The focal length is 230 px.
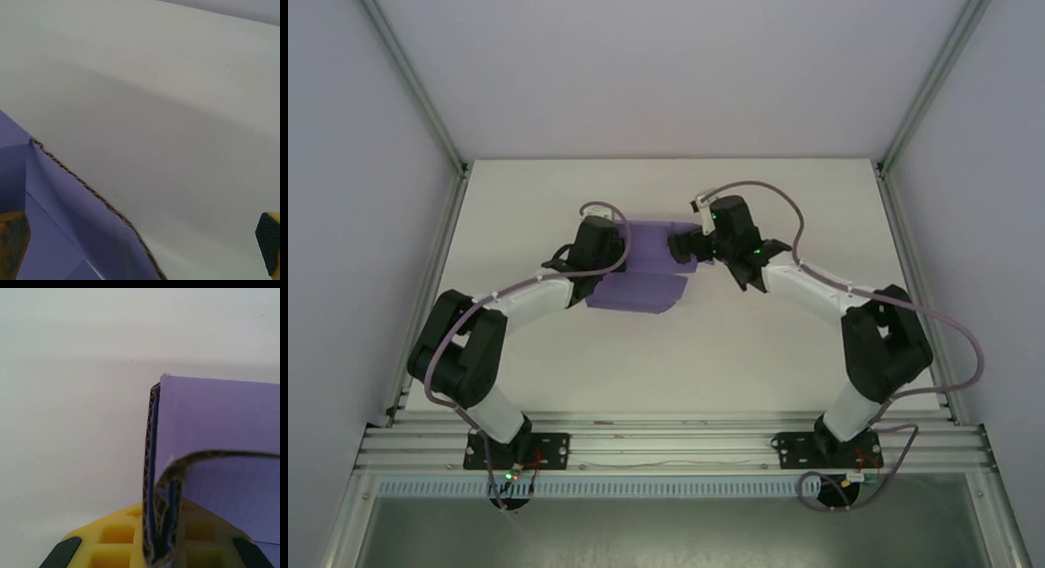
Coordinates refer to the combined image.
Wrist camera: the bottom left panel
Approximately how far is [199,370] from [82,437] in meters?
0.15

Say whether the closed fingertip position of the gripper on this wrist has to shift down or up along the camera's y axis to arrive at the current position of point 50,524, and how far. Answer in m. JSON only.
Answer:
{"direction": "down", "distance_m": 0.040}

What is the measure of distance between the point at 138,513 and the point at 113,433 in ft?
0.46

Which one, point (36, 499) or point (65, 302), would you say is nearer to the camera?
point (36, 499)

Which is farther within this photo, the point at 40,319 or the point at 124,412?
the point at 40,319

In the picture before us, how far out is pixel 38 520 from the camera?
181mm

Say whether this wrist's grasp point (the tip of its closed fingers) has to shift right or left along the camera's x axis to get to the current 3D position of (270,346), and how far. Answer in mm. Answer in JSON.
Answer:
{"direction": "right", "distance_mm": 157}

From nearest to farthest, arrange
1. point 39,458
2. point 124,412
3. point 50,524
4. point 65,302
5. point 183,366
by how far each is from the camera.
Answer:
1. point 50,524
2. point 39,458
3. point 124,412
4. point 183,366
5. point 65,302

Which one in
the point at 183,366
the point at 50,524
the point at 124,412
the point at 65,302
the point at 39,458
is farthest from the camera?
the point at 65,302

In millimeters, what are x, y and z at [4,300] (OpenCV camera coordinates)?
(-161, -151, 281)

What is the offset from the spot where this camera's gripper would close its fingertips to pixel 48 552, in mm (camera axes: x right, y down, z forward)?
(-76, 57, 80)

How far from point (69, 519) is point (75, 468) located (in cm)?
4.1

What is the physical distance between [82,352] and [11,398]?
0.09 metres

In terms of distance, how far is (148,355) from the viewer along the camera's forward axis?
0.26 meters

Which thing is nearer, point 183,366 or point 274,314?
point 183,366

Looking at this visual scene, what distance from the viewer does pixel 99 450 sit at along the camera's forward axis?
0.680 feet

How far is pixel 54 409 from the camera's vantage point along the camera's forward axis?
8.76 inches

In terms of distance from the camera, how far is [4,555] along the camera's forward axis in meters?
0.17

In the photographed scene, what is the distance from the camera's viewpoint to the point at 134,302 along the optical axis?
295mm

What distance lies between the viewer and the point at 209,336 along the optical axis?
0.28 meters

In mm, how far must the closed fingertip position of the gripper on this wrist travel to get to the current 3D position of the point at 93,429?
137

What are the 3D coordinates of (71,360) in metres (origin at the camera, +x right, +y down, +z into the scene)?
(-0.073, -0.072, 0.248)

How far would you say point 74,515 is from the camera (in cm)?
18.4

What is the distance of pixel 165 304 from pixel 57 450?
23.0cm

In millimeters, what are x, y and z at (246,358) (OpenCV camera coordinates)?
(128, -84, 266)

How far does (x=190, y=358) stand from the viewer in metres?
0.26

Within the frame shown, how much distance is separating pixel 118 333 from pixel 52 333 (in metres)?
0.07
